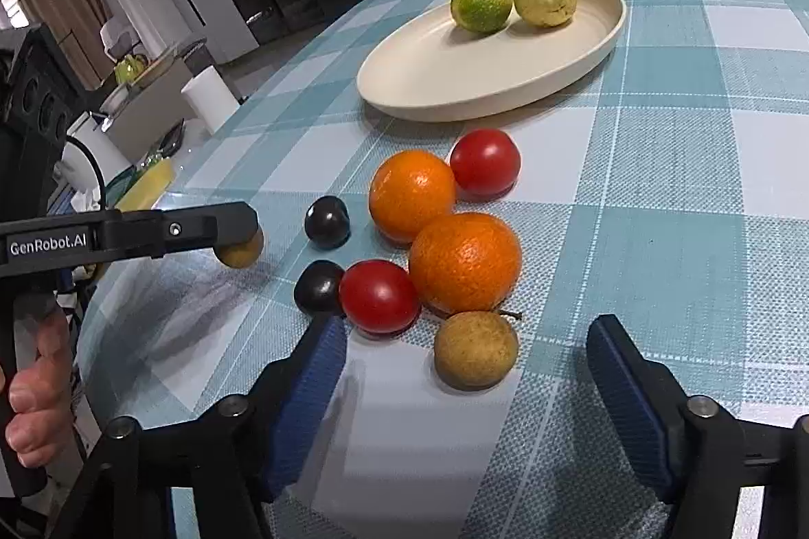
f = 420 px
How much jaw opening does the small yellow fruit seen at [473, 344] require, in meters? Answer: 0.026 meters
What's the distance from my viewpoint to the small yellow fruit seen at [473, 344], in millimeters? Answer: 123 millimeters
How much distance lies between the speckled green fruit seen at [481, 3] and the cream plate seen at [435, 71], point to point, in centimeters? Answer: 6.5 centimeters
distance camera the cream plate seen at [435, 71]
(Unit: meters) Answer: 0.305 meters
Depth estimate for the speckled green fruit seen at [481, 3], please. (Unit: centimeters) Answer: 29.4 centimeters
